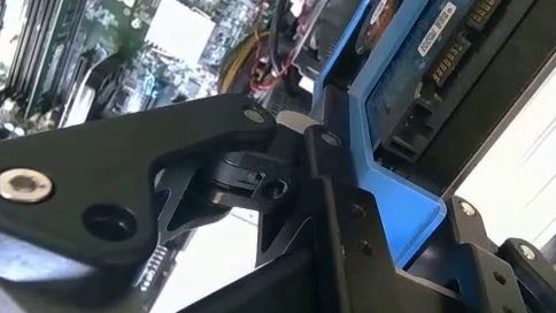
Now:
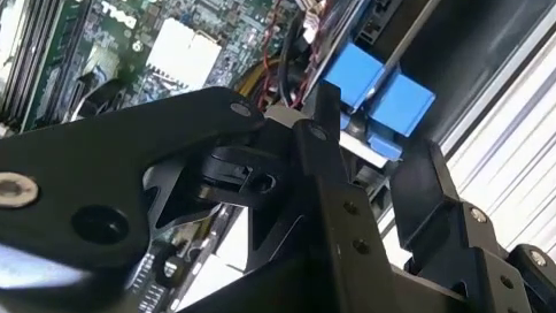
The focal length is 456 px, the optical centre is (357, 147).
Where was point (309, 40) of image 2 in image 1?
[296, 14]
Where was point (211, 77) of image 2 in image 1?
[206, 52]
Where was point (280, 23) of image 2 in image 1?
[269, 0]
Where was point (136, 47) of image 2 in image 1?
[135, 25]
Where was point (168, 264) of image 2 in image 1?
hidden
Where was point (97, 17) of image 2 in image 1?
out of view
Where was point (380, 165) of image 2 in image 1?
hidden
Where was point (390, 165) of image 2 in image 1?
hidden
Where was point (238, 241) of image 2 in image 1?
hidden
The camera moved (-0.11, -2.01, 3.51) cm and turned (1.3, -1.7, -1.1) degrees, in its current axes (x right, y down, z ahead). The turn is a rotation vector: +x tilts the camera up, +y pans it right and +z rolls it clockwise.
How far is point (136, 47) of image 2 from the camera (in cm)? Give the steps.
Same point in image 1: (135, 25)
Lens distortion: small
Corrected for the turn = (135, 25) rotated by (-1.3, 1.7, 1.1) degrees = (155, 34)
Shift in x = 155 − 136 = 19 px
Pixels from centre = 155 − 357 = -202 px
Depth = (focal length × move right − pixels from centre × move ahead) ÷ shift = (456 × (-0.11) − (-202) × 3.51) ÷ 19 = (-50.16 − (-709.02)) ÷ 19 = 658.86 ÷ 19 = 34.7 cm
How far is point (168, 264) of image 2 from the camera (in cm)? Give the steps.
Same point in image 1: hidden, so can't triangulate
Depth ≈ 39.5 cm
